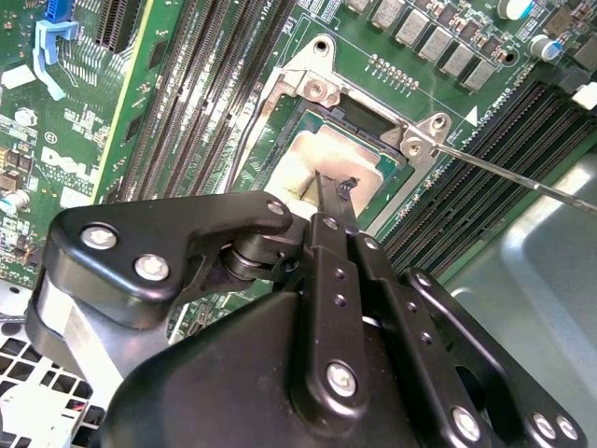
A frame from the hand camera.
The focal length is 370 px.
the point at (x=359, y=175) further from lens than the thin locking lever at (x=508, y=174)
Yes

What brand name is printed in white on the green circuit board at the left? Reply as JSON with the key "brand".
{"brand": "DELL"}

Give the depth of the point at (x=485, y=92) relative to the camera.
142 mm

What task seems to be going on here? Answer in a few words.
Working on a computer's CPU socket

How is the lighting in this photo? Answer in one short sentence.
The scene is brightly lit, with shiny reflections on the metal parts.

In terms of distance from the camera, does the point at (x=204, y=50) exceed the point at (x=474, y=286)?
No

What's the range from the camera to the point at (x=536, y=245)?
165 mm

